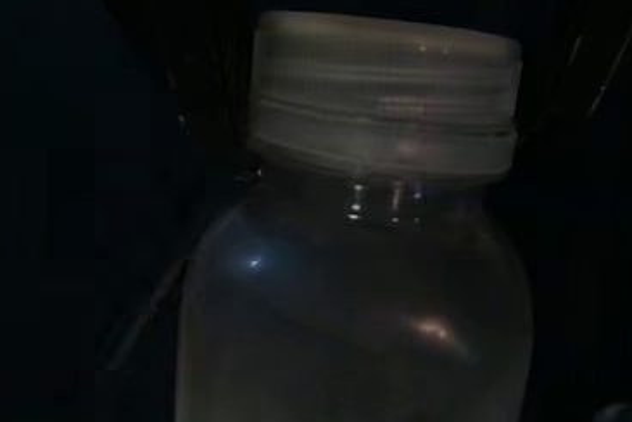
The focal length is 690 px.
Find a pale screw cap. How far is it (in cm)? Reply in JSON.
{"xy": [385, 95], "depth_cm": 8.2}
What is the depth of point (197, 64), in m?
0.080
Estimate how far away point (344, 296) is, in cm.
9.1
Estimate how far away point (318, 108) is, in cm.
8.5
